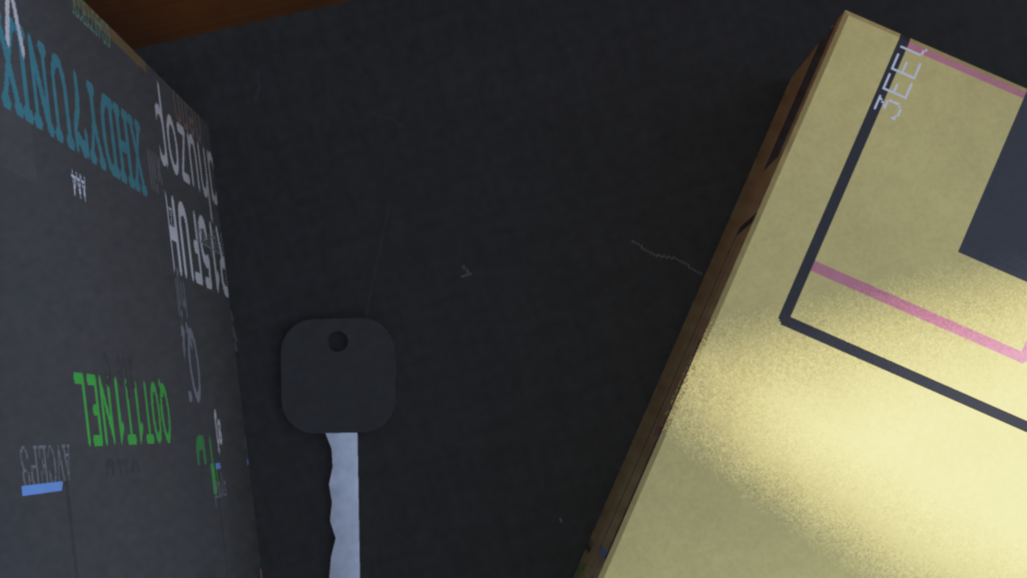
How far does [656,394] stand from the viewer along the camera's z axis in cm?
37.7

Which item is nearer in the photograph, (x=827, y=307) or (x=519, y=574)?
(x=827, y=307)

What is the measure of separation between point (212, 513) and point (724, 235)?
114 mm

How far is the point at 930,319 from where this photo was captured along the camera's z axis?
0.324 metres

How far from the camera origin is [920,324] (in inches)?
12.76

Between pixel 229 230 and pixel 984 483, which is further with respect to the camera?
pixel 229 230

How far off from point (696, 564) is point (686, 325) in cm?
6.9

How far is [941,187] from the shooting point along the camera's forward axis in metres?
0.326

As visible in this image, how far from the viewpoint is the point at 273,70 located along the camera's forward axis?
0.394m

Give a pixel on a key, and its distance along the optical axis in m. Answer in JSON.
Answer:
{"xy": [340, 409], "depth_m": 0.386}

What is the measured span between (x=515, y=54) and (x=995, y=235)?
0.110 metres

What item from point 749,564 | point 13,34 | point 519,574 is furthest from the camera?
point 519,574

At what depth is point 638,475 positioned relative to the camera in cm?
33.2

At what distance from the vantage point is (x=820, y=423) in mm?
323

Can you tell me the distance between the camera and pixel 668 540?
1.056 ft

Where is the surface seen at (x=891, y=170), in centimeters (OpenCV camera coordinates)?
(6.1, -1.9, 32.6)

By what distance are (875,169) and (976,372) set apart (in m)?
0.036

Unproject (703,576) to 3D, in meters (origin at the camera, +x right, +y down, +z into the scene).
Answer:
(0.030, 0.046, 0.321)
